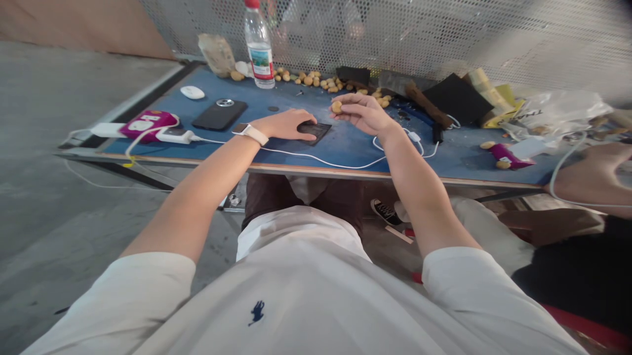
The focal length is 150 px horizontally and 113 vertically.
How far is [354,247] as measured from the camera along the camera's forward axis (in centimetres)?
39.5

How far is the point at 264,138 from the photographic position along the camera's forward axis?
1.044ft

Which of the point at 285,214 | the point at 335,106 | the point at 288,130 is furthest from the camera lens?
the point at 285,214

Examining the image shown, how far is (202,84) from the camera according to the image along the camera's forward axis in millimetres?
487

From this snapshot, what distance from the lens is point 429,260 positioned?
24.5 centimetres

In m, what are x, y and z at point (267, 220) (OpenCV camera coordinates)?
(-0.139, 0.164, 0.470)

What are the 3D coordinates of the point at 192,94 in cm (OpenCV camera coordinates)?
(-32.7, -30.7, 41.7)

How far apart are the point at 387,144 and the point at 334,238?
0.337 meters

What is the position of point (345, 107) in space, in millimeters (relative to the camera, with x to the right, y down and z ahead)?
(65, -194, 312)

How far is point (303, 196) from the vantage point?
3.853ft

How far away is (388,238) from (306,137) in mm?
1087

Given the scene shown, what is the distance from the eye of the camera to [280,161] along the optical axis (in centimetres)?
35.2

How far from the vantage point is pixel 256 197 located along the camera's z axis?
0.546 metres

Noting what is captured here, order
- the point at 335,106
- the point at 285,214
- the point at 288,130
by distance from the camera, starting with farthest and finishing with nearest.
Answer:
the point at 285,214
the point at 288,130
the point at 335,106

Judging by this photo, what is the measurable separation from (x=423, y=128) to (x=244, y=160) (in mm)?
546

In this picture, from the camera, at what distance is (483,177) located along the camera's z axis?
40.1 cm

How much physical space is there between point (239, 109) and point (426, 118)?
59.3cm

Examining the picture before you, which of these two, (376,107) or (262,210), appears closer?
(376,107)

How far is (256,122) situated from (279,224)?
1.158ft

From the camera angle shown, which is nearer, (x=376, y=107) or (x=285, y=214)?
(x=376, y=107)

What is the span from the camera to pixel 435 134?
0.461 m

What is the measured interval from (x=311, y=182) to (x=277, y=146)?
85.4 centimetres
